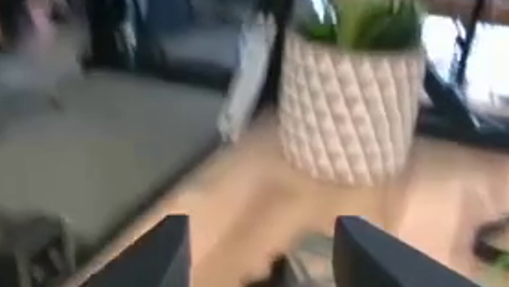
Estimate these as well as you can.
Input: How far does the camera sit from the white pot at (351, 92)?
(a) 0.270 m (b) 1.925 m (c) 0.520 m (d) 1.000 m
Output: c
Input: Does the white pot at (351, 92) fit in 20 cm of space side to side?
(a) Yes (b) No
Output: a
